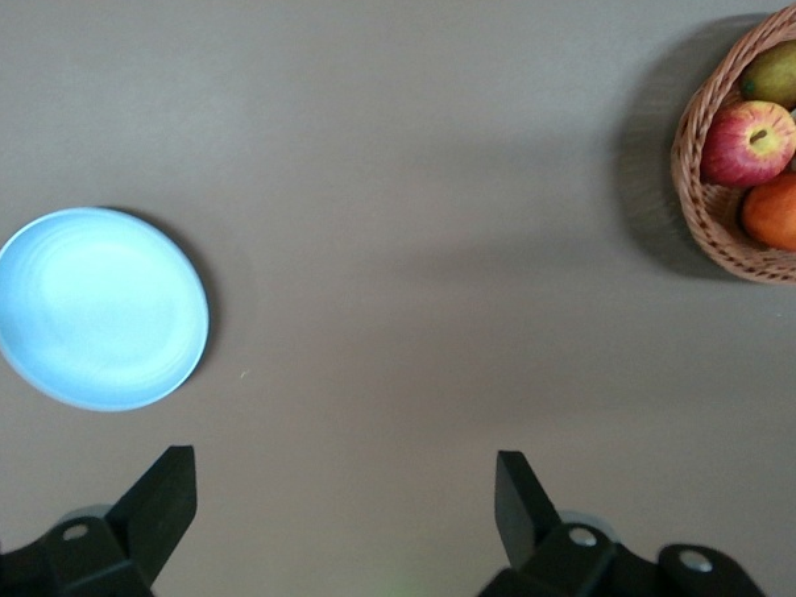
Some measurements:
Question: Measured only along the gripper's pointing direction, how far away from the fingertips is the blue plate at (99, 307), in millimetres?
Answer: 332 millimetres

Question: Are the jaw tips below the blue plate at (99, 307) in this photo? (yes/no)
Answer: yes

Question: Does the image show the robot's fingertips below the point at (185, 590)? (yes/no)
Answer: no

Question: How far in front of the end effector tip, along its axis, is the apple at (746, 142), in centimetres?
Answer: 27.3 centimetres

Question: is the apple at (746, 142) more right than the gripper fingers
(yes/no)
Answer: yes

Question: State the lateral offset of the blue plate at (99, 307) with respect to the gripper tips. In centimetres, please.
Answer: left by 26.2 centimetres

